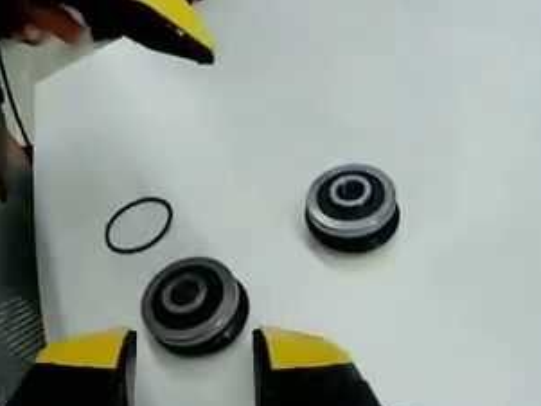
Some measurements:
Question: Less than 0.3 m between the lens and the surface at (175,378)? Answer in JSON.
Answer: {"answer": true}

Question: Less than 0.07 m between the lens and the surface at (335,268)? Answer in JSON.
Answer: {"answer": false}

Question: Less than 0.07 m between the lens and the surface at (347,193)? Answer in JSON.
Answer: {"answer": false}

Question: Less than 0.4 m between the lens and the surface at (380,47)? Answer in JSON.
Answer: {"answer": true}

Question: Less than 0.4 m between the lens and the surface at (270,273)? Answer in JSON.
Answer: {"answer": true}

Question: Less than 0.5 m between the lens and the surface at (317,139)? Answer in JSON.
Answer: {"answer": true}

